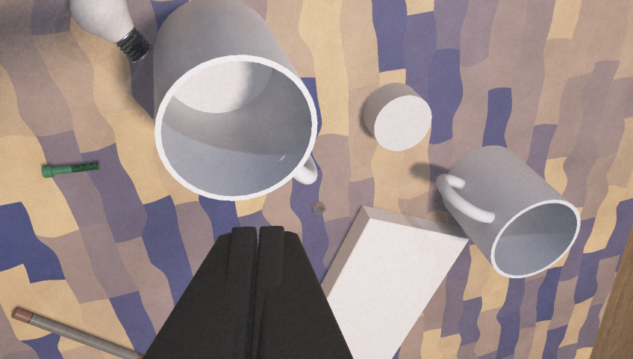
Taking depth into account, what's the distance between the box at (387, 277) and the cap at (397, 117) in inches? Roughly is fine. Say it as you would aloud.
Seven inches.
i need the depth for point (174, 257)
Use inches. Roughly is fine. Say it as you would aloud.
Eighteen inches.
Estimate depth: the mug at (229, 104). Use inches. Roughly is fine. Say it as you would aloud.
Fifteen inches.
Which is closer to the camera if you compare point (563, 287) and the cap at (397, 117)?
The cap at (397, 117).
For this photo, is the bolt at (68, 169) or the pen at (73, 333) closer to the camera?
The bolt.
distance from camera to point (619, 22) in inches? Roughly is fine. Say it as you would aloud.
Seventeen inches.
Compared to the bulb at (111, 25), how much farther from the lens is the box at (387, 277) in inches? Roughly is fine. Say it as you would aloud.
Seven inches.
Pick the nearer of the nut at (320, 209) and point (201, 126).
Point (201, 126).
